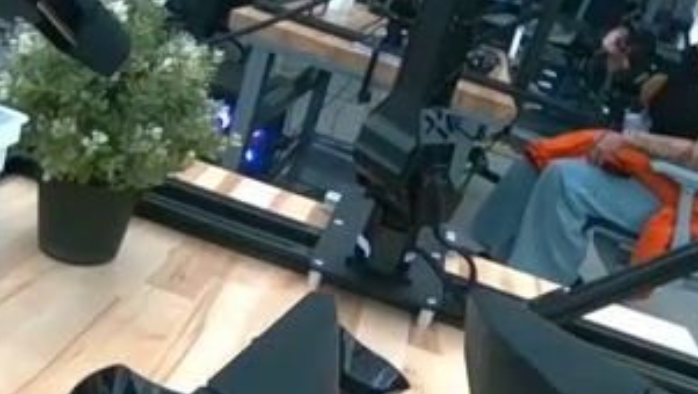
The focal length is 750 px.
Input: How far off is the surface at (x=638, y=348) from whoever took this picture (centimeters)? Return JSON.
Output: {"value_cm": 69.4}
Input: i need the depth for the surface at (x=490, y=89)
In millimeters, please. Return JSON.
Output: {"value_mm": 1902}
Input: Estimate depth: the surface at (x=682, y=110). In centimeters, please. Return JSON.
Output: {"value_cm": 195.4}
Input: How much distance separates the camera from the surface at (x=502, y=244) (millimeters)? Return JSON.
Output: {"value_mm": 2358}
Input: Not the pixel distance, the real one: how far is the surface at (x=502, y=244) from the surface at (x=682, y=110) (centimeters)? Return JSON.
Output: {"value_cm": 67.4}
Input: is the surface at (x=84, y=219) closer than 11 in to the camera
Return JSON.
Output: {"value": false}
